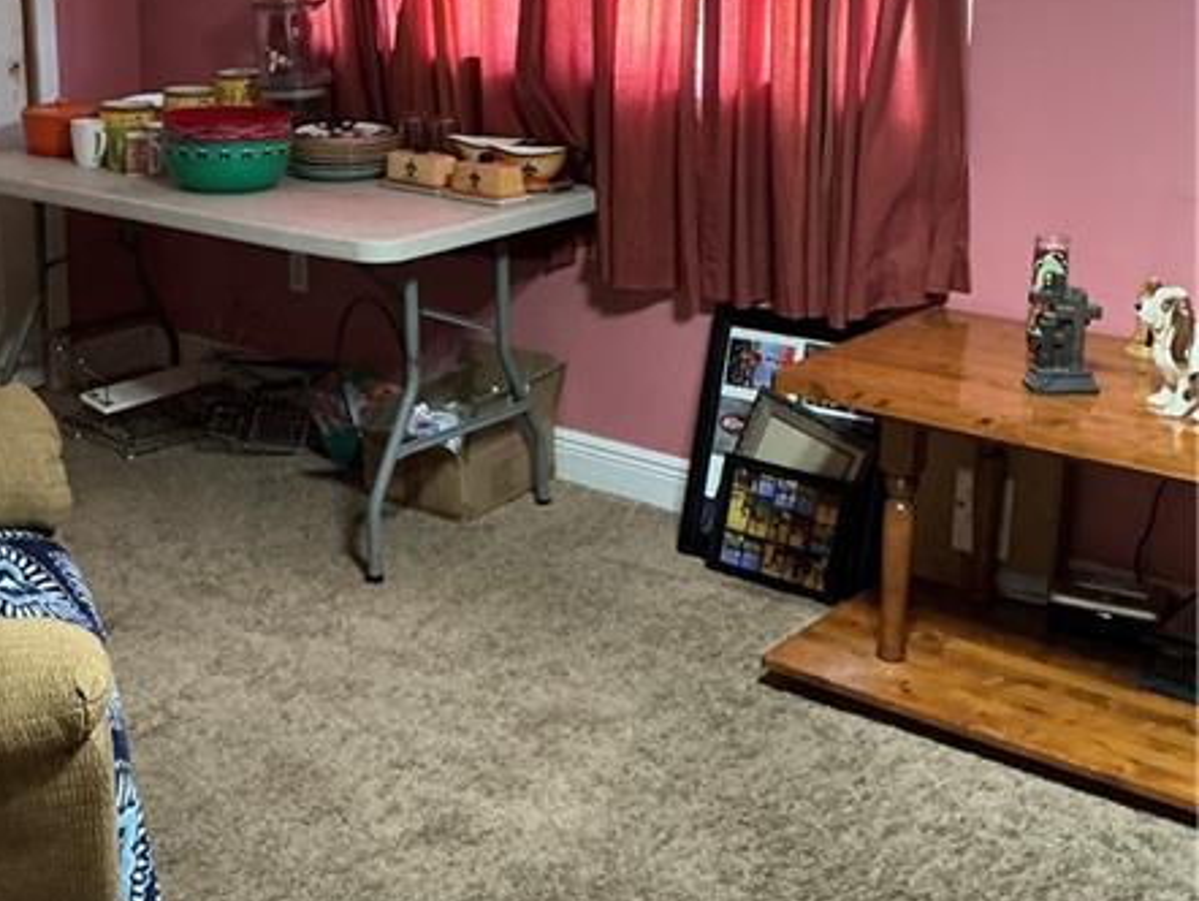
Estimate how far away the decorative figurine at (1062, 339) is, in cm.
288.1
